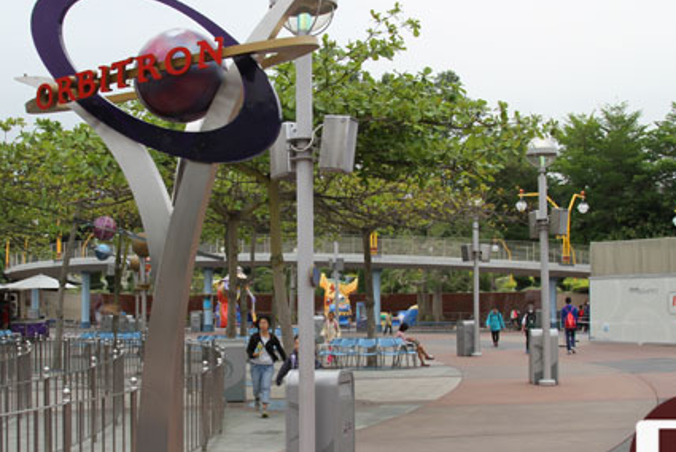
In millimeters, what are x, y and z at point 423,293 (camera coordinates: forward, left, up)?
(61214, -5208, -4108)

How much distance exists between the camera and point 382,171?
55.2 ft

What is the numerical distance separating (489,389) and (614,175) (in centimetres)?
4616

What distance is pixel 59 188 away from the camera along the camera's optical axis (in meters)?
24.4

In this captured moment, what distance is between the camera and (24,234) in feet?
133

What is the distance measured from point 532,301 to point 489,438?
4477 centimetres

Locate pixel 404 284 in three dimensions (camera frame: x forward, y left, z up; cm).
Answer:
(6182, -409, -357)

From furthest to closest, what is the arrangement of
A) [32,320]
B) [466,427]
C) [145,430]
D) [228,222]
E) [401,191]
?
[32,320] → [228,222] → [401,191] → [466,427] → [145,430]

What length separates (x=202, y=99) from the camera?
23.0 ft

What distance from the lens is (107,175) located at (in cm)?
1668

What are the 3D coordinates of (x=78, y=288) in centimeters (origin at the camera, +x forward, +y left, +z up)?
(7059, 1844, -447)

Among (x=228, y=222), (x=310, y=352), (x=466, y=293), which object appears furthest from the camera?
(x=466, y=293)

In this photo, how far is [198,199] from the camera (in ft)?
23.2

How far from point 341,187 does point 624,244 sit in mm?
15417

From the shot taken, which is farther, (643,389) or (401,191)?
(401,191)

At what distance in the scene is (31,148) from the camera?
29.8m

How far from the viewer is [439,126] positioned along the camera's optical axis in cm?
1570

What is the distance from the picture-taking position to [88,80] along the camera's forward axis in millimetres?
7066

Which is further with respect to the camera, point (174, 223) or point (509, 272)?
point (509, 272)

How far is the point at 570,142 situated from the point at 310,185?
5825cm

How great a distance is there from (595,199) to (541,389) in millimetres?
46959

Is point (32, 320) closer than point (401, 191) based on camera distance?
No

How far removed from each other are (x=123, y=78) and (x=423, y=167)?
10.1 meters
